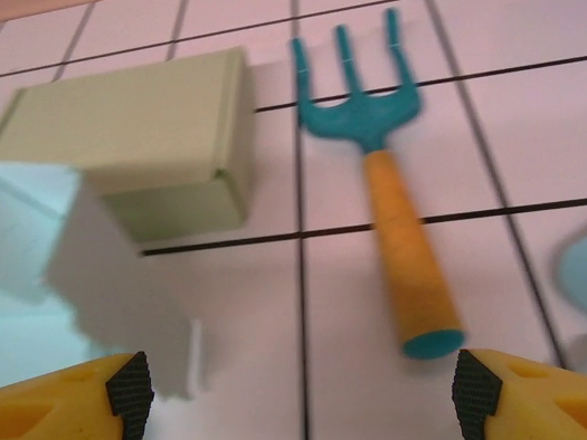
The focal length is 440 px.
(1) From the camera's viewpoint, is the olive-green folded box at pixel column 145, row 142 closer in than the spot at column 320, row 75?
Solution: yep
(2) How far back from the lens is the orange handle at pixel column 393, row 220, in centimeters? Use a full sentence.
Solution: Looking through the camera, the orange handle at pixel column 393, row 220 is about 19.4 cm away.
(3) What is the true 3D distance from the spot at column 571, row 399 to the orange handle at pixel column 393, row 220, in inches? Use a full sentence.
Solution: The segment joining the spot at column 571, row 399 and the orange handle at pixel column 393, row 220 has a length of 5.0 in.
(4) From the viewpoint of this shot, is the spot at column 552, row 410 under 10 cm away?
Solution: yep
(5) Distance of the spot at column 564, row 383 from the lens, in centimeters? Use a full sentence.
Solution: The spot at column 564, row 383 has a depth from the camera of 7.3 cm.
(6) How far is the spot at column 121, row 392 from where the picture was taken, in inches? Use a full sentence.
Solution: In this image, the depth of the spot at column 121, row 392 is roughly 3.2 in.
